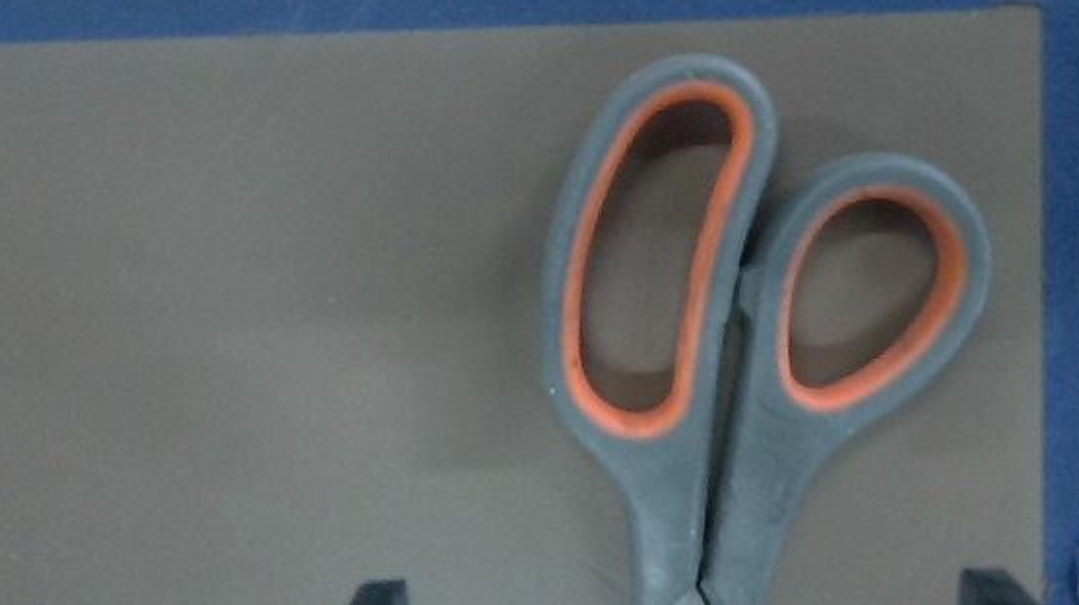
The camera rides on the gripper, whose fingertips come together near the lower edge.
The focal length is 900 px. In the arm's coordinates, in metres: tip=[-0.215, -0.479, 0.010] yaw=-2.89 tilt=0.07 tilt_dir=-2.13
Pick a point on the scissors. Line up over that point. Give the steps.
Scissors: at (765, 450)
Where the gripper would land: (672, 579)
Offset right in the picture ≈ 0.018 m
Offset up in the picture ≈ 0.024 m
Picture right, in the arm's axes = (cos(yaw), sin(yaw)) = (cos(-2.89), sin(-2.89)) = (-0.969, -0.249)
Picture up, in the arm's axes = (-sin(yaw), cos(yaw)) = (0.249, -0.969)
Move = offset right · picture right + offset up · picture up = 0.018 · (-0.969, -0.249) + 0.024 · (0.249, -0.969) = (-0.011, -0.028) m
Goal = tip + move = (-0.215, -0.479) + (-0.011, -0.028) = (-0.226, -0.507) m
Distance to move = √((-0.011)² + (-0.028)²) = 0.030 m
Lined up before the move (within 0.02 m)? 0.030 ≥ 0.02, so no
